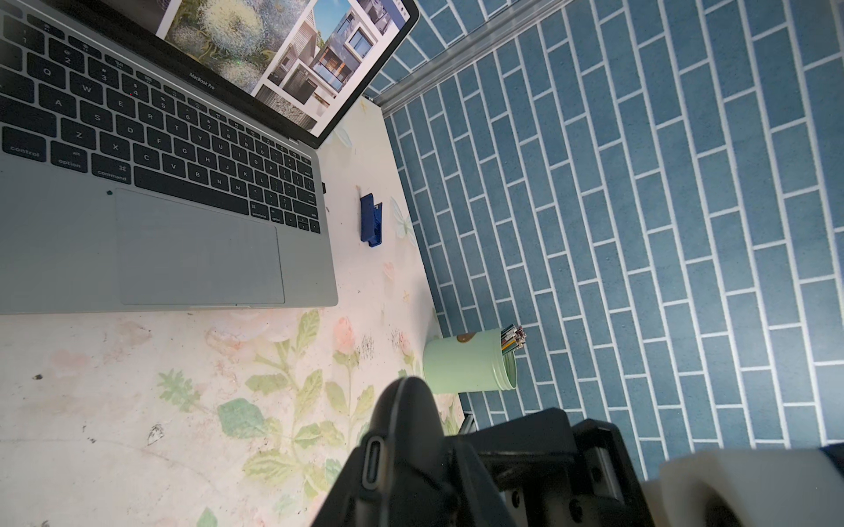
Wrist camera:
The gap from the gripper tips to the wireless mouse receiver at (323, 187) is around 15.7 in.
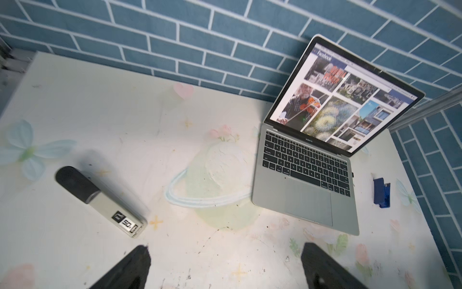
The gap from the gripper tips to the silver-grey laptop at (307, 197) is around 15.1 in.
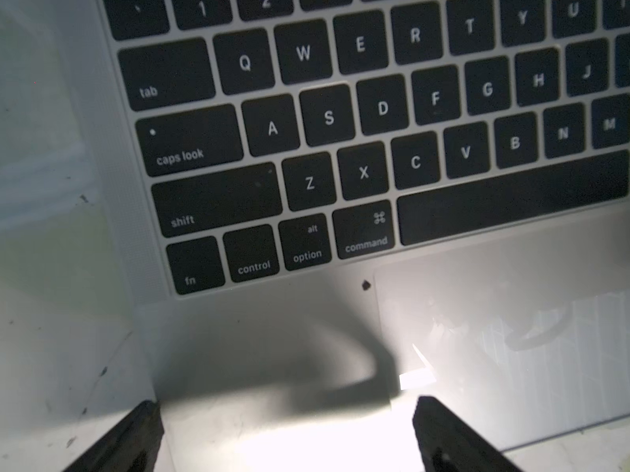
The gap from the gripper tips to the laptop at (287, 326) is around 1.0 in.
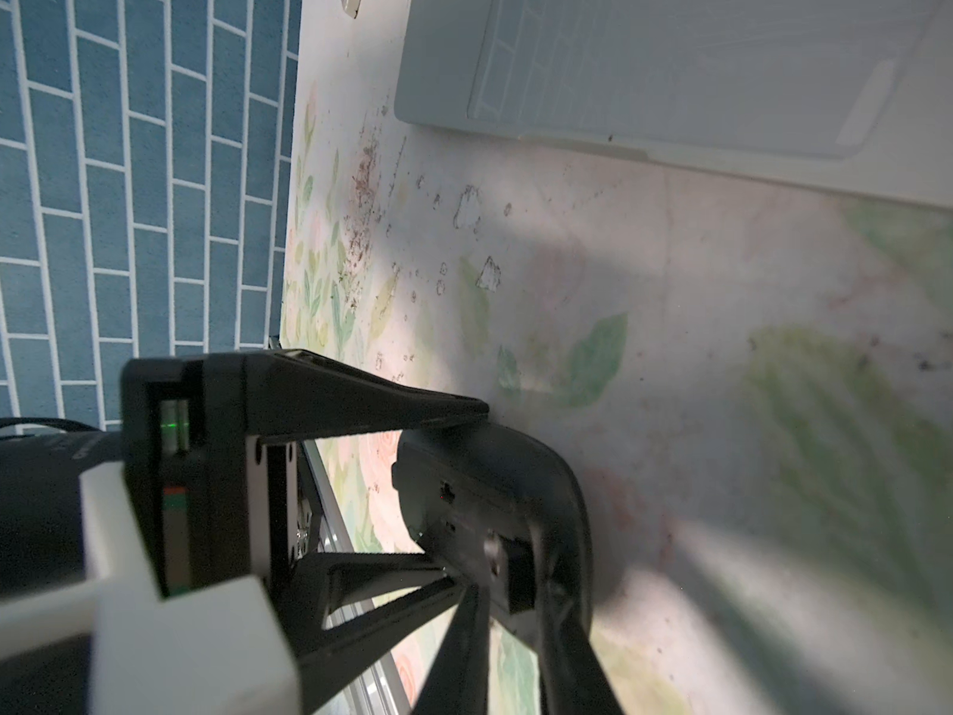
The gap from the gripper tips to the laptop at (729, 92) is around 4.7 in.
